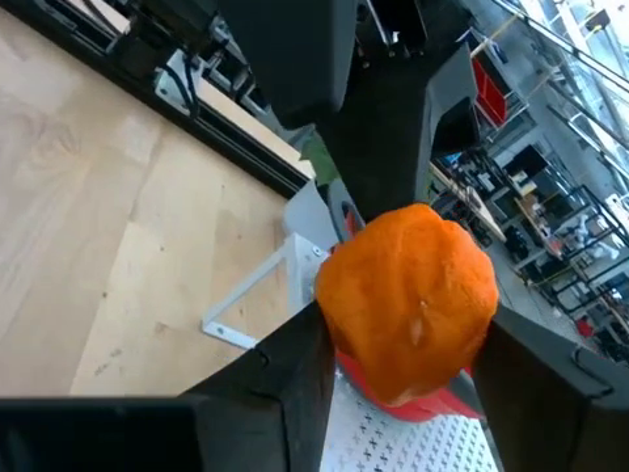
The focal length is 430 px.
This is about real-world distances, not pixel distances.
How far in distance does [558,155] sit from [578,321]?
7.242 ft

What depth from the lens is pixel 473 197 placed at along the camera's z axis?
2.939 m

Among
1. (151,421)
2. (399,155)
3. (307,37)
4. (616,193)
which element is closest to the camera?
(151,421)

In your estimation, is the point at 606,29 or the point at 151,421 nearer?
the point at 151,421

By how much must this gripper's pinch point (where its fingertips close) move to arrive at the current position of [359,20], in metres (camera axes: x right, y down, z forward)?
(-0.006, -0.092, 0.033)

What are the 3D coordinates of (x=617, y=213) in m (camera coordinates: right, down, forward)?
(3.839, -0.292, 4.943)

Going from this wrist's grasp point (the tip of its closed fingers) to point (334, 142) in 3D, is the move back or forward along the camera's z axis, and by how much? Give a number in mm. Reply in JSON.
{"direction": "forward", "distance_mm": 30}

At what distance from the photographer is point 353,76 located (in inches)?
6.03

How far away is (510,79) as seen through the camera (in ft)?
16.724

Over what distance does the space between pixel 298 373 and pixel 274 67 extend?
54 millimetres

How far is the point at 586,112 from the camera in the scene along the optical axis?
4847 millimetres

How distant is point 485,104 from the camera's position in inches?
191.45

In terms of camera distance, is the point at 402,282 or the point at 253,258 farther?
the point at 253,258

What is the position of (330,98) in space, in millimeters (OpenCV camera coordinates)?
(3, -24, 73)

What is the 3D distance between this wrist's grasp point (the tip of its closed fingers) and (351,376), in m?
0.173

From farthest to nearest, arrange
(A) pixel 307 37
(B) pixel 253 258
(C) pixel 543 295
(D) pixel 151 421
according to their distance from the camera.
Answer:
1. (C) pixel 543 295
2. (B) pixel 253 258
3. (A) pixel 307 37
4. (D) pixel 151 421

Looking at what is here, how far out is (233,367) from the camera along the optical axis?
68mm

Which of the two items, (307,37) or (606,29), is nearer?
(307,37)

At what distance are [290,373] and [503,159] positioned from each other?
235.46 inches

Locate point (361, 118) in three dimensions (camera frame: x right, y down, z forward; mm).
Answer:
(16, -39, 138)

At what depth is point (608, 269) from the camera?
16.135 ft

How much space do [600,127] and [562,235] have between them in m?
1.403

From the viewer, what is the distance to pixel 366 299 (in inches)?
3.32

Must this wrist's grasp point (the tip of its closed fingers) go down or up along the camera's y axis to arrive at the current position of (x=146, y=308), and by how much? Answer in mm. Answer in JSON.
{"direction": "down", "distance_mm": 43}

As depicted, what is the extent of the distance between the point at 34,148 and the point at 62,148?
25mm

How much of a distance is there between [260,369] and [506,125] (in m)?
6.023

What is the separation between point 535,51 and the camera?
4912 millimetres
